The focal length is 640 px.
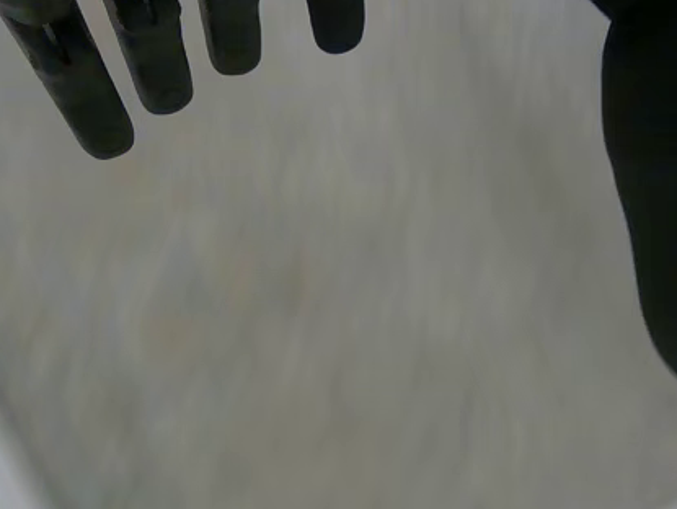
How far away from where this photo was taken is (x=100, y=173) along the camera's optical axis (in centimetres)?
63.7

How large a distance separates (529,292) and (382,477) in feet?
0.787

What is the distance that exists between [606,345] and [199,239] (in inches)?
16.87

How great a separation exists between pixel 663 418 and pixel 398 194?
0.363 meters

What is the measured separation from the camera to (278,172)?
646 millimetres

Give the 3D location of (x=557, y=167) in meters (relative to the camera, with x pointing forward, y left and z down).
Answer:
(0.661, -0.226, -0.090)

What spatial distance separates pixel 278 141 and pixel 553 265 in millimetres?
307

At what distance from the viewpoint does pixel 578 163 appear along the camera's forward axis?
66.3cm

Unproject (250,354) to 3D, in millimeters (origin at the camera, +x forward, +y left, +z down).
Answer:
(632, 87, 100)

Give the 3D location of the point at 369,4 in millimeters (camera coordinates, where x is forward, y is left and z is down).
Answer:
(662, -32, -252)

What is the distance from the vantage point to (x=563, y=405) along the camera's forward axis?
64.5 cm

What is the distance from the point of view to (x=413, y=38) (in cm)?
66.2

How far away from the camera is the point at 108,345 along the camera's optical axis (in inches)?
24.66

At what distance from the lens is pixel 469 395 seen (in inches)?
25.23

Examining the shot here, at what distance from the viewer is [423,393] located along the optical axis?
638 millimetres

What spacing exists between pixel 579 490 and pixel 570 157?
1.133ft

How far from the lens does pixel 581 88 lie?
668mm

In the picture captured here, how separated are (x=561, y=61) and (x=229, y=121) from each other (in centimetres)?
34.7
